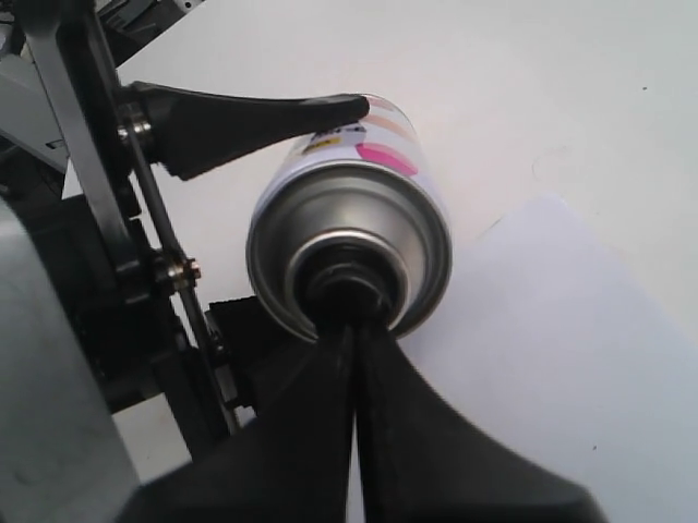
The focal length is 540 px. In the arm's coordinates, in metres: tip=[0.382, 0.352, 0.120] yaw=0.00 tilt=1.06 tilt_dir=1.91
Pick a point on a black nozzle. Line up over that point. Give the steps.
Black nozzle: at (348, 286)
Where the gripper would land: (520, 493)
Gap right in the image: about 0.001 m
Gap up in the image: about 0.024 m
Image right, in the arm's axes = (cos(yaw), sin(yaw)) = (cos(0.00), sin(0.00)) = (1.000, 0.000)
Image up, in the arm's axes = (-sin(yaw), cos(yaw)) = (0.000, 1.000)
Move = gap right * image right + gap up * image up = 0.001 * (1.000, 0.000) + 0.024 * (0.000, 1.000) = (0.001, 0.024) m
New position = tip + move = (0.382, 0.352) + (0.001, 0.024) = (0.383, 0.376) m
Distance to move = sqrt(0.001^2 + 0.024^2) = 0.024 m
Already lined up (within 0.02 m)? 0.024 >= 0.02, so no
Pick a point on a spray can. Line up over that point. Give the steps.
Spray can: at (360, 208)
Where the gripper would land: (520, 493)
Gap right in the image: about 0.006 m, ignoring height (the point only appears left of the landing spot because of the viewpoint)
Gap up in the image: about 0.045 m
Image right, in the arm's axes = (cos(yaw), sin(yaw)) = (cos(0.00), sin(0.00)) = (1.000, 0.000)
Image up, in the arm's axes = (-sin(yaw), cos(yaw)) = (0.000, 1.000)
Move = gap right * image right + gap up * image up = 0.006 * (1.000, 0.000) + 0.045 * (0.000, 1.000) = (0.006, 0.045) m
New position = tip + move = (0.382, 0.352) + (0.006, 0.045) = (0.388, 0.397) m
Distance to move = sqrt(0.006^2 + 0.045^2) = 0.045 m
Already lined up (within 0.02 m)? 0.045 >= 0.02, so no
